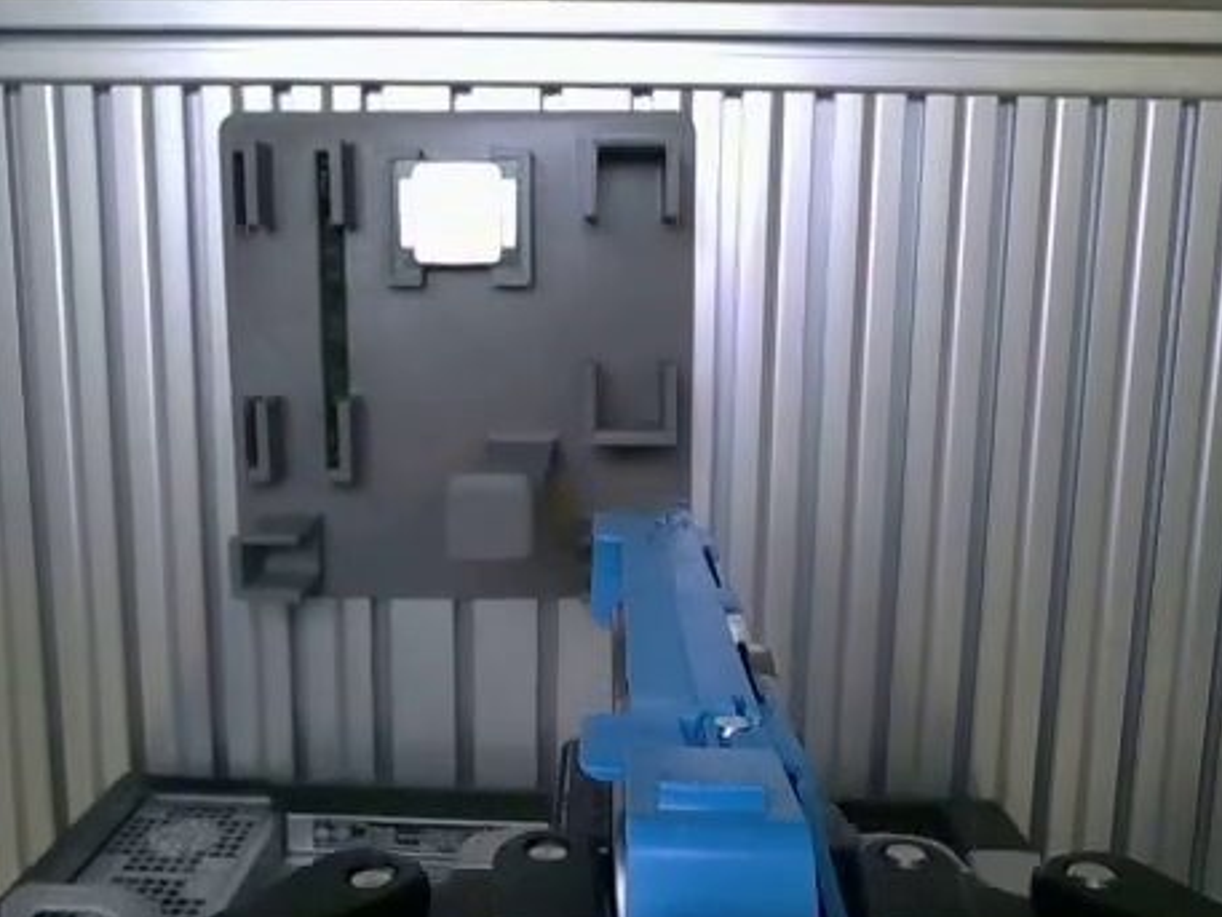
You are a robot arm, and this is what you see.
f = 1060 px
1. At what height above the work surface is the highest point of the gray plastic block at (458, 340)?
It reaches 140 millimetres.
